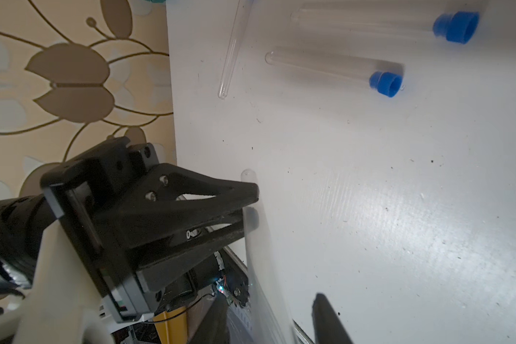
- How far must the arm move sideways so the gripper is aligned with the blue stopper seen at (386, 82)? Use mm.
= right by 92
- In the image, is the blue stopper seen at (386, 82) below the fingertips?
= no
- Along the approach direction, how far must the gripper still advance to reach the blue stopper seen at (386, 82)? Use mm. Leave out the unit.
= 136
